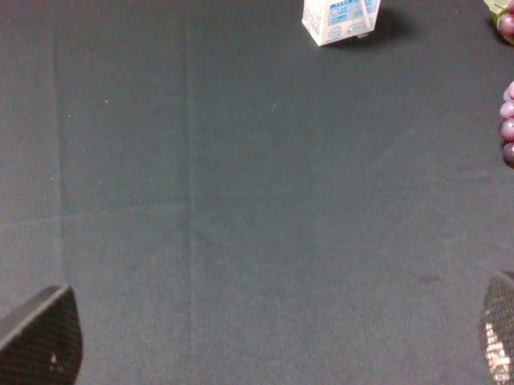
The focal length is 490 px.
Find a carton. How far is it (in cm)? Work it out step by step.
Pixel: (340, 20)
Edge pixels: (302, 23), (375, 23)
Span in pixels = 375 - 302 = 73 px
Physical span ~ 7.3 cm
Distance from the camera = focal length * physical span / span in pixels = 490 * 7.3 / 73 = 49.0 cm
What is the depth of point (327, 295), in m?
0.366
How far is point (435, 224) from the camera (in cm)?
39.5
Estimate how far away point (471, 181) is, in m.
0.416
